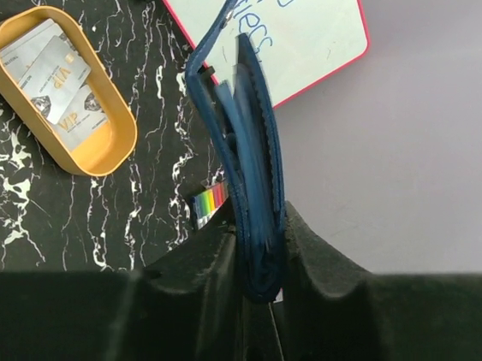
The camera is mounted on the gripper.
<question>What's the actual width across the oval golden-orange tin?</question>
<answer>0.110 m</answer>
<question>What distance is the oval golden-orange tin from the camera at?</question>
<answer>0.474 m</answer>
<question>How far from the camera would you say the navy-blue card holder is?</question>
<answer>0.108 m</answer>
